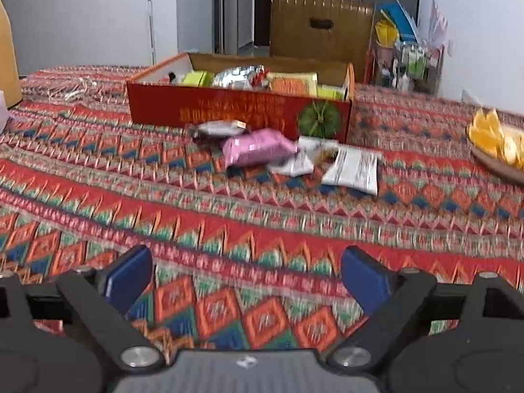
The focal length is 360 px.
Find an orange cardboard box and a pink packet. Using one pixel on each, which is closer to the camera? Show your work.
Orange cardboard box: at (159, 103), depth ≈ 50.4 cm
Pink packet: at (264, 145), depth ≈ 41.1 cm
Depths: 41.1 < 50.4
Closer: pink packet
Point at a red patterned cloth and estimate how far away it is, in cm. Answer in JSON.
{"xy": [75, 184], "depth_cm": 38.0}
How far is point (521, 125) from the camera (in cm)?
58.7
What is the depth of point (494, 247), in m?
0.286
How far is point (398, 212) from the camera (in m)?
0.345
